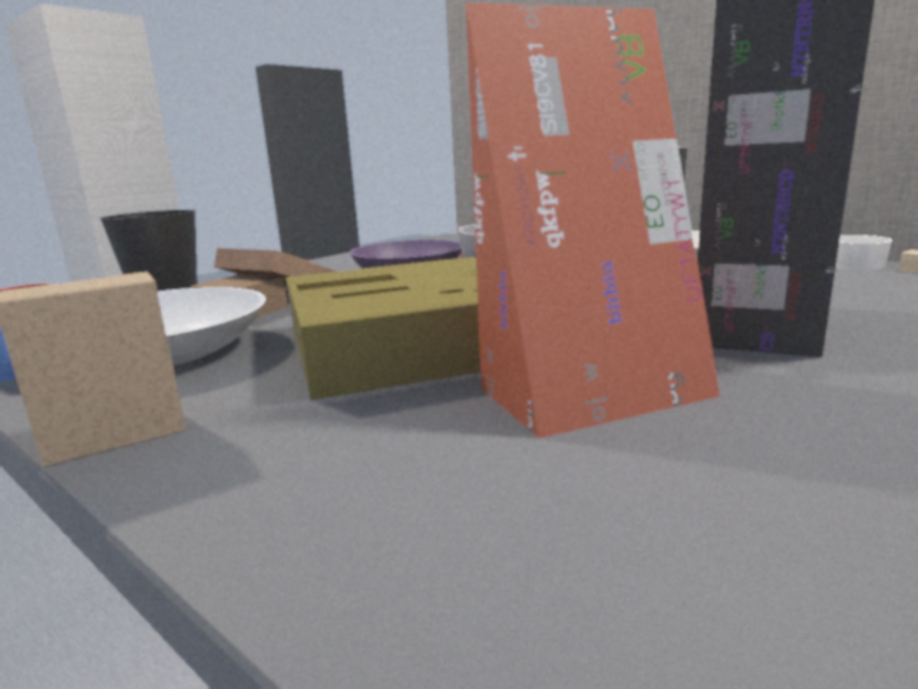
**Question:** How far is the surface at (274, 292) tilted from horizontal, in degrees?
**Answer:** 90

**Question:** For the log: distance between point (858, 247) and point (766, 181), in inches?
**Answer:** 12.2

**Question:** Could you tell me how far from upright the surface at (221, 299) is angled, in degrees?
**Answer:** 36

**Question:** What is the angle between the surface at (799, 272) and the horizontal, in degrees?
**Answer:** 90

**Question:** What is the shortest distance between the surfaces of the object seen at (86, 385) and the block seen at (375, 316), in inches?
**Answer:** 2.6

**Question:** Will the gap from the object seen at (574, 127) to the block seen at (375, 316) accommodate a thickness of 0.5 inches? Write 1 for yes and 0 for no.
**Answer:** 1

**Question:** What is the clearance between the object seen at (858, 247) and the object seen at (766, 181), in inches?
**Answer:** 6.5

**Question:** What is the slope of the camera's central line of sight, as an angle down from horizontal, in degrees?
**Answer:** 18

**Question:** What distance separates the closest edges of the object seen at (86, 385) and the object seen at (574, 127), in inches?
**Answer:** 6.2

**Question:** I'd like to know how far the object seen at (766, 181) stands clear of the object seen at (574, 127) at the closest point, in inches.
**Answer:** 1.7

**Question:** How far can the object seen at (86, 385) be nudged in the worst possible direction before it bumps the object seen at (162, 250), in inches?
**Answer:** 11.1

